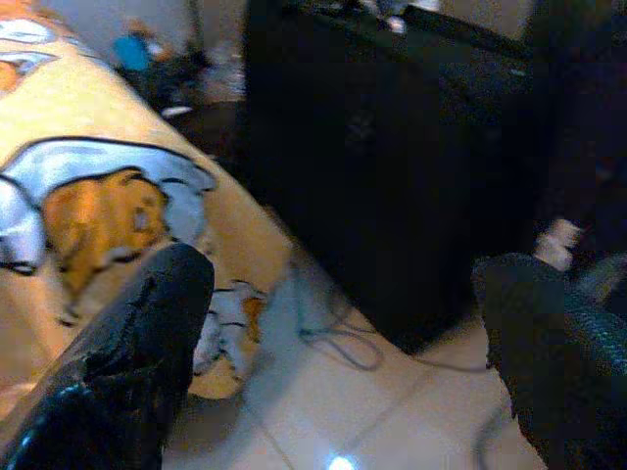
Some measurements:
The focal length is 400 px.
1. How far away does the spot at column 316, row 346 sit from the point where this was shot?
899 millimeters
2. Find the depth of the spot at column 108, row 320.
67 millimeters
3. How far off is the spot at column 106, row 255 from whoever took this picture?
436 millimeters
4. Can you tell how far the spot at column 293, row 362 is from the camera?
873 millimeters
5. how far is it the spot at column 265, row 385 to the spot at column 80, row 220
560 millimeters
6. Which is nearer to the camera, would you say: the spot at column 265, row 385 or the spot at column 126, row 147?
The spot at column 126, row 147
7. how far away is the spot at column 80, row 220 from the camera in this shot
414 millimeters
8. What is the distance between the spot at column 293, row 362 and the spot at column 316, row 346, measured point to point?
64 millimeters
